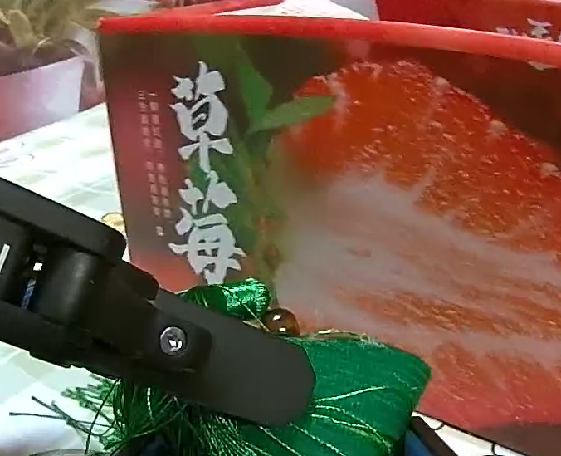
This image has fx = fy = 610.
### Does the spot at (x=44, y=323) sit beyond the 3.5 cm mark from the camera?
yep

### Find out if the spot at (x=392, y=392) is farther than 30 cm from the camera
nope

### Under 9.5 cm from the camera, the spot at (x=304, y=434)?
nope

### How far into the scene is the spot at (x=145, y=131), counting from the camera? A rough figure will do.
25 cm

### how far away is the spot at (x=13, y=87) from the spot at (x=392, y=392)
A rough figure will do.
61 cm

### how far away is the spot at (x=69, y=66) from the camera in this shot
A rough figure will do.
66 cm

